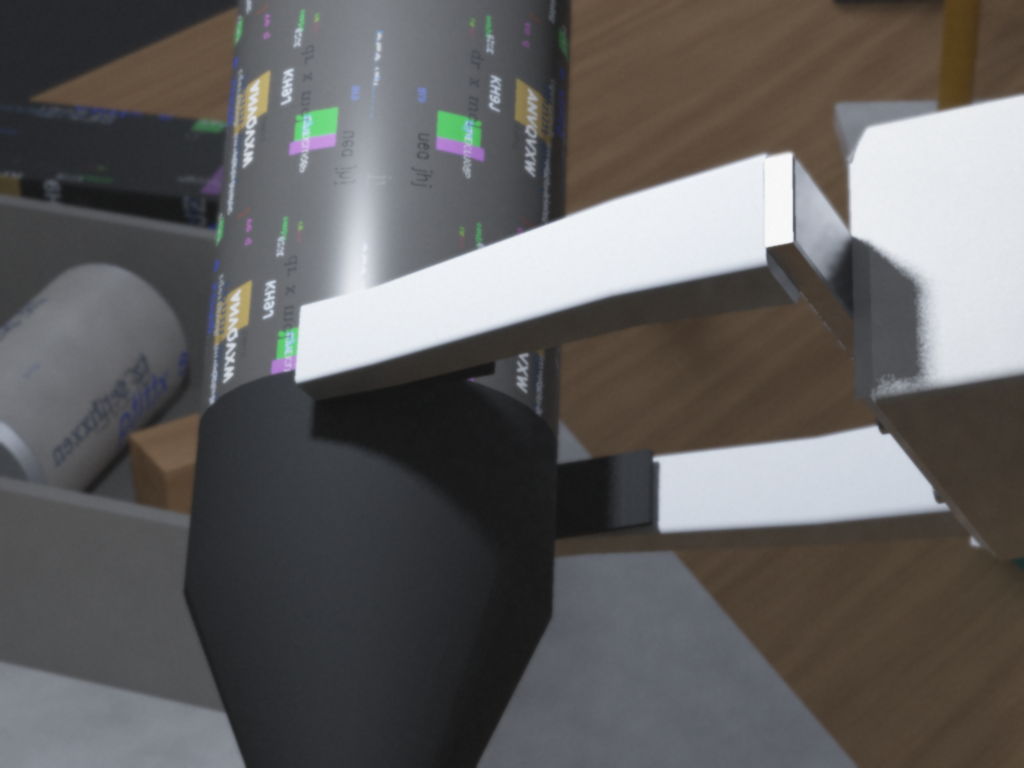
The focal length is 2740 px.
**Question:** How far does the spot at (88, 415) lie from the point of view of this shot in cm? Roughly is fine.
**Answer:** Looks like 103cm.

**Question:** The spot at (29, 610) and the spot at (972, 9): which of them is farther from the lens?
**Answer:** The spot at (972, 9) sits farther back.

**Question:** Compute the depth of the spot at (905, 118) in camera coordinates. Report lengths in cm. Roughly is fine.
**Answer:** Estimated at 133cm.

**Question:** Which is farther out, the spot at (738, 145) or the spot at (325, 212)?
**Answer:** My answer is the spot at (738, 145).

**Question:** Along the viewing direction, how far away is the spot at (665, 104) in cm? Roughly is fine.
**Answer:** 138cm, roughly.

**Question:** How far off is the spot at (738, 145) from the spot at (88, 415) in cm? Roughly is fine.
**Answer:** About 43cm apart.

